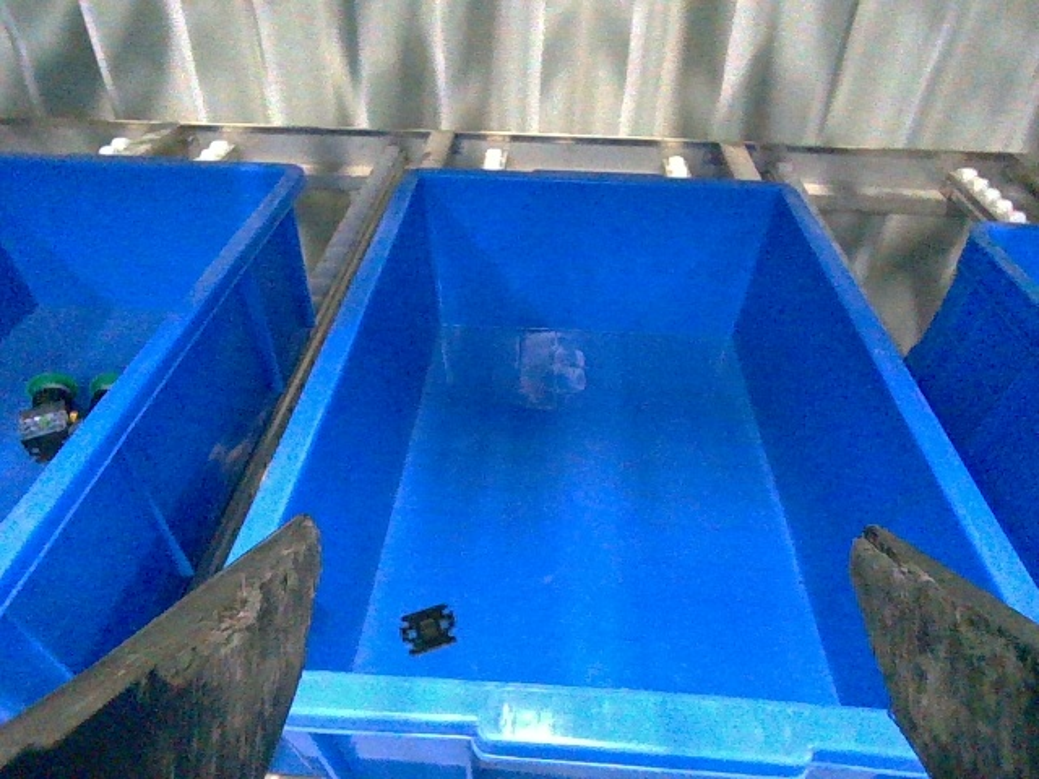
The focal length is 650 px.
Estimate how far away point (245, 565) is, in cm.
8.2
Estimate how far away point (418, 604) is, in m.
0.45
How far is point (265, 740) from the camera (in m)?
0.09
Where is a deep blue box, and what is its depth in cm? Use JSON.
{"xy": [611, 413], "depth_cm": 60.6}
